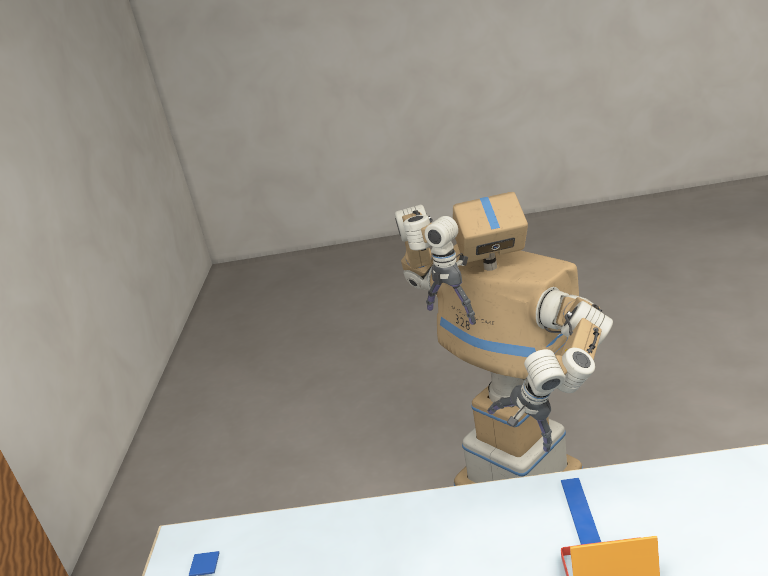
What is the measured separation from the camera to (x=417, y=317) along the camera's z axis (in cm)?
448.0

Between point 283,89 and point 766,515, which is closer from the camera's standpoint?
point 766,515

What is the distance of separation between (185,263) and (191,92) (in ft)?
3.947

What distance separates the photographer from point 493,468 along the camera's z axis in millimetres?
2378

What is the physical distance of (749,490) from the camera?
6.052ft

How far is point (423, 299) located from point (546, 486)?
8.981ft

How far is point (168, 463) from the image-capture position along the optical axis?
3642mm

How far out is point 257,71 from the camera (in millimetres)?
5046

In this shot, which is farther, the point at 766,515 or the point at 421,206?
the point at 421,206

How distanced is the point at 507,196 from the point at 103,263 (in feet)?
8.548

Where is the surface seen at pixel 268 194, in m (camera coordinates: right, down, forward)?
(-0.870, -0.704, 5.472)

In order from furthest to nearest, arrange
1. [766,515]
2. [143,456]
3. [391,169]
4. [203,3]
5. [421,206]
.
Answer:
[391,169] > [203,3] > [143,456] > [421,206] > [766,515]

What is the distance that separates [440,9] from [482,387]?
263.1cm

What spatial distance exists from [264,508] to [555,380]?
215.0 centimetres

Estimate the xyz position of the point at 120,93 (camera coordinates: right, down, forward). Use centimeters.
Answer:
(-160.9, -118.8, 443.8)

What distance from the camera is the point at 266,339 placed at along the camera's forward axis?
456.0 cm

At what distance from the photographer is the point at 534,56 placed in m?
5.014

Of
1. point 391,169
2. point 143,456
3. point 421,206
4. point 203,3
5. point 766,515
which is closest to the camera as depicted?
point 766,515

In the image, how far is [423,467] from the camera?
3.302m

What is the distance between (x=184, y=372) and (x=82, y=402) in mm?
992

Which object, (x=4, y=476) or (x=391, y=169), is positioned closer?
(x=4, y=476)

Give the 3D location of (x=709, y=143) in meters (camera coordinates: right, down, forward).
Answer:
(2.381, -1.057, 5.315)

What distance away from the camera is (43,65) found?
3.540 meters
